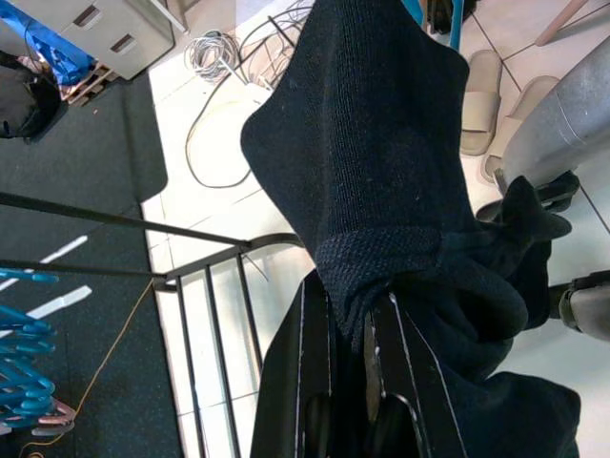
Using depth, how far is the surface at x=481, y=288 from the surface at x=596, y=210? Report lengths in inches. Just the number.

34.9

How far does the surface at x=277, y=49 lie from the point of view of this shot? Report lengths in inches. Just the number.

49.0

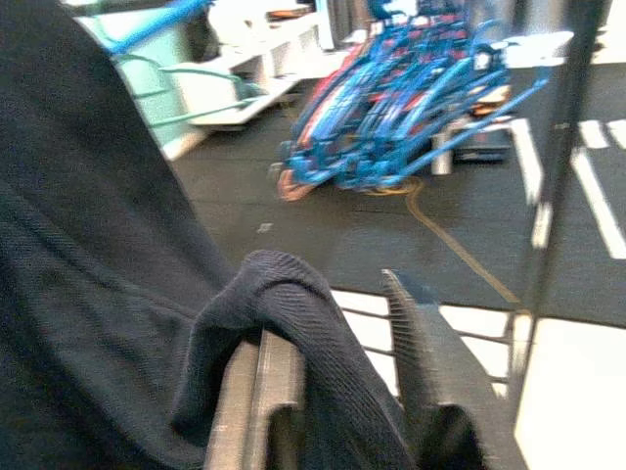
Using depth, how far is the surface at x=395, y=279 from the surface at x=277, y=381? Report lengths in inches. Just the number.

1.6

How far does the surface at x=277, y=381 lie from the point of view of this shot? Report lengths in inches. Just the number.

2.7

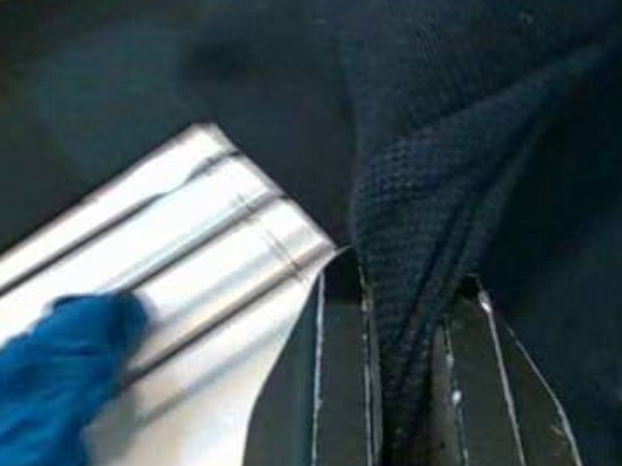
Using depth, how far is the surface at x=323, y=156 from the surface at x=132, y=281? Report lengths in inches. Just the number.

35.2

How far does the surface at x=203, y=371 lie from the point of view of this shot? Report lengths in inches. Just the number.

36.1

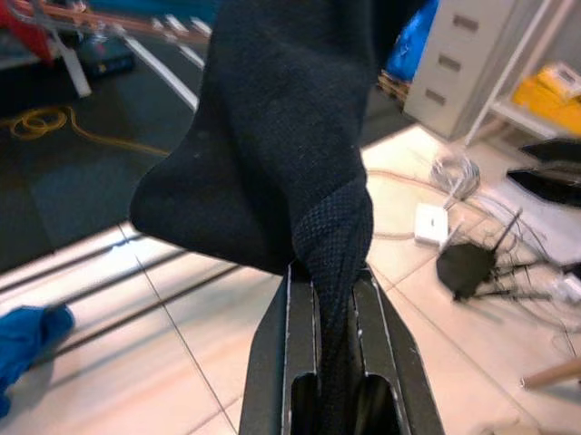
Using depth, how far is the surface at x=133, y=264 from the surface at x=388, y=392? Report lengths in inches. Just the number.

41.3

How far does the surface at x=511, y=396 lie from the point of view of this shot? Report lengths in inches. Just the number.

34.3

